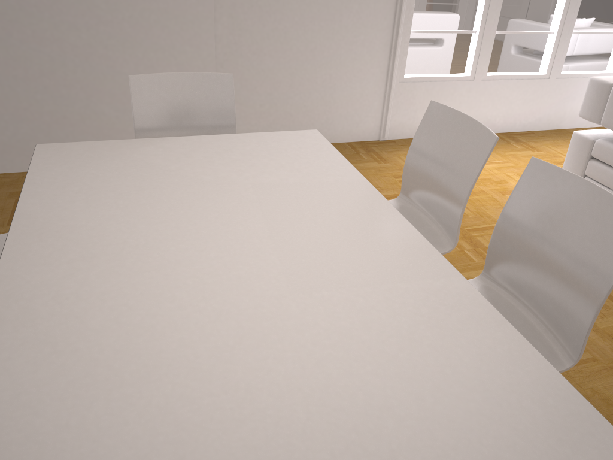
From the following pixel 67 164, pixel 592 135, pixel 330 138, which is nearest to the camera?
pixel 67 164

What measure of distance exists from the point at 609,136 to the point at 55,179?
3.23 metres

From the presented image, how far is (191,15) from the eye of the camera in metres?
3.46

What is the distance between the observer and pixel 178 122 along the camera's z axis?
250 cm

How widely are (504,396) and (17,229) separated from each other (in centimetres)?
137

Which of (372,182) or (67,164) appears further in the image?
(372,182)

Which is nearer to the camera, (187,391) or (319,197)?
(187,391)

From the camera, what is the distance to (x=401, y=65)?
14.1 ft

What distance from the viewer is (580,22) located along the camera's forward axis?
4700 mm

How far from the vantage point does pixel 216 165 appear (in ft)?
6.73

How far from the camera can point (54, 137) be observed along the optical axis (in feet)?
11.6

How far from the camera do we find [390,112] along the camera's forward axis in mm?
4451

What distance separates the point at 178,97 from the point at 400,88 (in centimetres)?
242

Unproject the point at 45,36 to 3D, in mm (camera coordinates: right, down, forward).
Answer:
(-1602, -1118, 3261)

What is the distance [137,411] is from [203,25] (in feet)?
9.92

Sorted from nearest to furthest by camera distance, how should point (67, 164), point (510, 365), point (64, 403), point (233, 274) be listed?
point (64, 403) < point (510, 365) < point (233, 274) < point (67, 164)

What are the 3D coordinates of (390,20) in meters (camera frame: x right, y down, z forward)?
(0.64, -1.53, 4.09)

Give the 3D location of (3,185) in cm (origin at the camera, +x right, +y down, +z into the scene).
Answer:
(-194, -21, 340)

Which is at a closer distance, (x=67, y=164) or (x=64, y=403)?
(x=64, y=403)

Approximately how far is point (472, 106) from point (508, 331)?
3788 mm

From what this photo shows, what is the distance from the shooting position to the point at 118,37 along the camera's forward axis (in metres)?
3.39

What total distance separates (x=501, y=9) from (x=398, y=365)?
4.09 metres

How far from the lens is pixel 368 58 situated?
418cm
